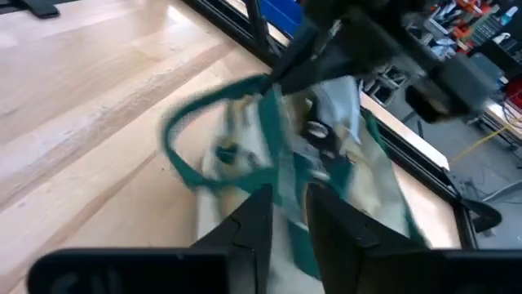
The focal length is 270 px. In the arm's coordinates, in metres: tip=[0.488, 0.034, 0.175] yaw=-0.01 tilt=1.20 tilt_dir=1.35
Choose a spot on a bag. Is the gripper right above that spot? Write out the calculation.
Bag: pixel (262, 153)
Spot straight below the gripper: below the image
Offset right in the image ≈ 0.003 m
Offset up in the image ≈ 0.047 m
Image right, in the arm's axes = (cos(yaw), sin(yaw)) = (cos(-0.01), sin(-0.01)) = (1.000, -0.010)
Image up, in the arm's axes = (-sin(yaw), cos(yaw)) = (0.010, 1.000)
Move = offset right × image right + offset up × image up = 0.003 × (1.000, -0.010) + 0.047 × (0.010, 1.000) = (0.003, 0.047) m
Goal = tip + move = (0.488, 0.034) + (0.003, 0.047) = (0.491, 0.081) m
Length of the move = √(0.003² + 0.047²) = 0.047 m
Lined up (within 0.02 m)? 0.047 ≥ 0.02, so no
